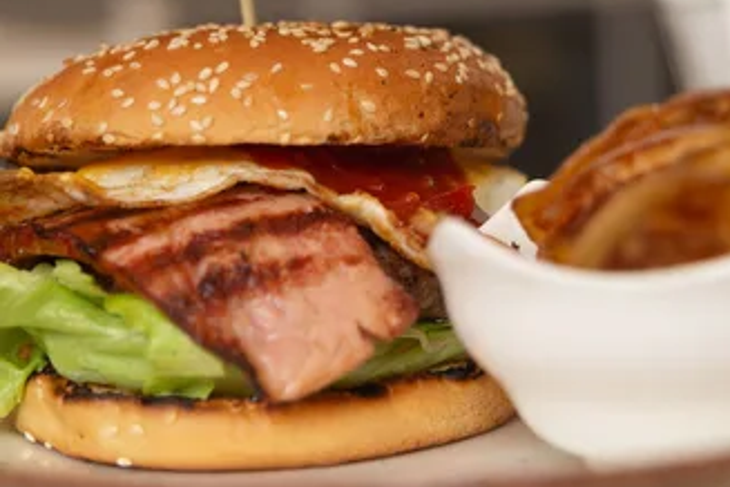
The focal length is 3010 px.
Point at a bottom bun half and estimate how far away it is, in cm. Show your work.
Location: (262, 423)
Opposite edges: (16, 427), (512, 414)
Size in the image = √((512 − 16)² + (427 − 414)²) = 496 px
Physical size ≈ 10.7 cm
Distance = focal length × physical size / size in the image = 3010 × 10.7 / 496 = 64.9 cm
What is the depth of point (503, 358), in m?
0.580
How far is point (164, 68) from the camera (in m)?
0.709
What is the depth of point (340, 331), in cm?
63.9
